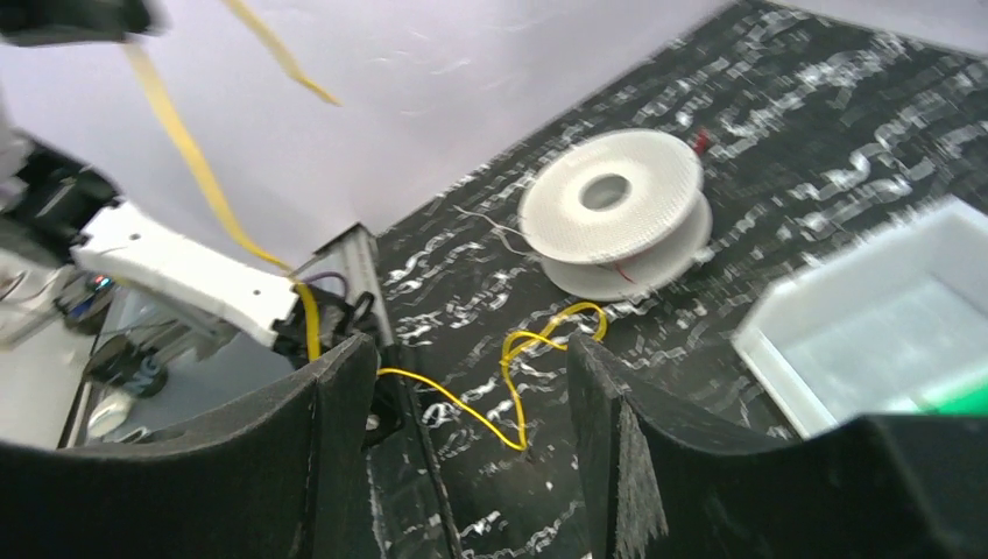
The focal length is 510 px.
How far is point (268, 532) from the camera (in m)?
0.077
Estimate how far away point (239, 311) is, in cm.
50.2
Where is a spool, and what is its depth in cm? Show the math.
Pixel: (615, 220)
Opposite edges: (541, 255), (701, 175)
Span in the image = sqrt((701 - 541)^2 + (255 - 175)^2) = 179 px
Physical span: about 17.8 cm
Distance from the camera = focal length * physical span / span in the image = 510 * 17.8 / 179 = 50.7 cm
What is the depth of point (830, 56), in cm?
61.6
